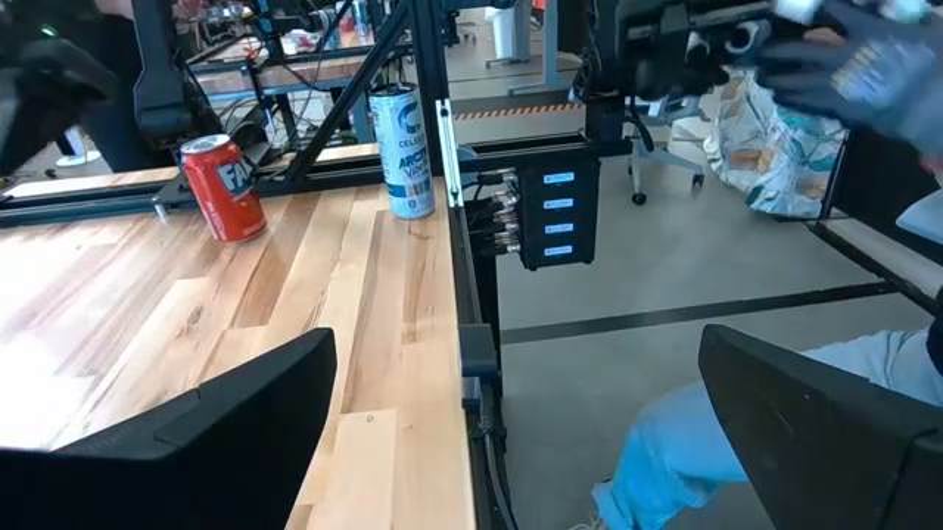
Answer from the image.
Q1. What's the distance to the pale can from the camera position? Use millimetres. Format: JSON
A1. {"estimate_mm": 560}

